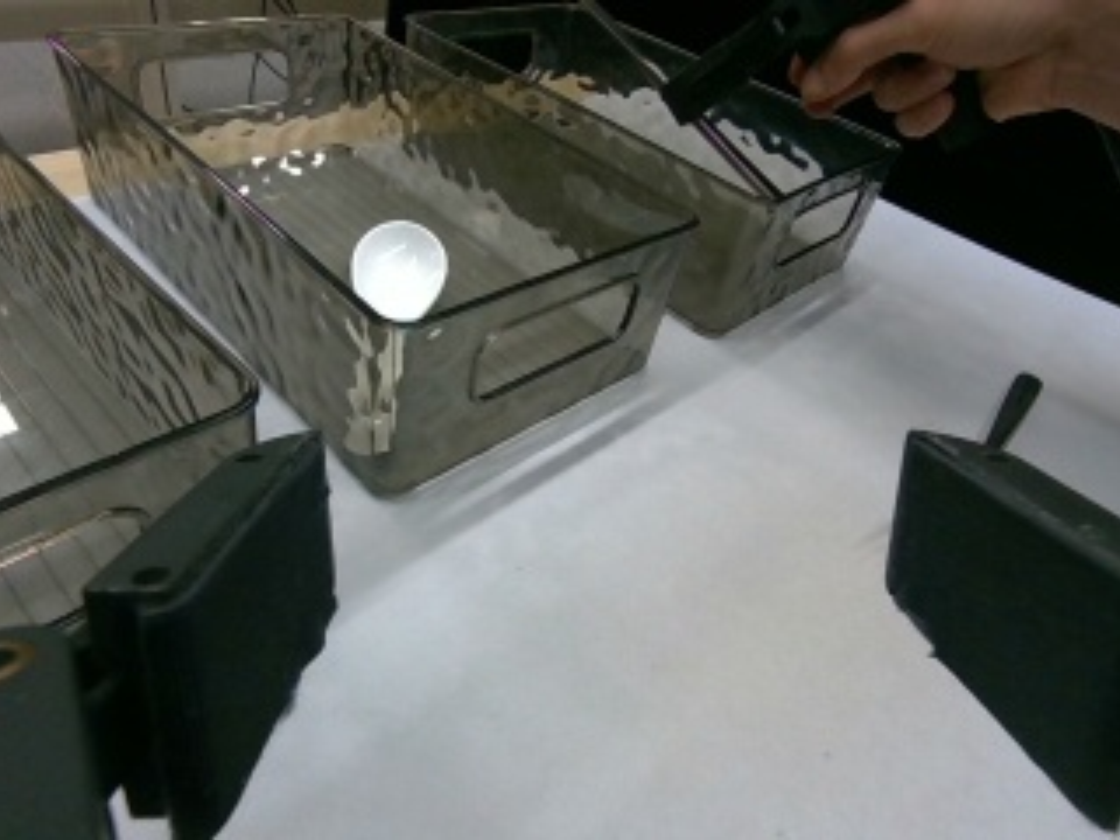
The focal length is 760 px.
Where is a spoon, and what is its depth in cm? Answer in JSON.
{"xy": [404, 267], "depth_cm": 34.4}
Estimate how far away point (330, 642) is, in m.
0.22
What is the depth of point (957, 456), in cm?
8.7
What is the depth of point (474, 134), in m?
0.38
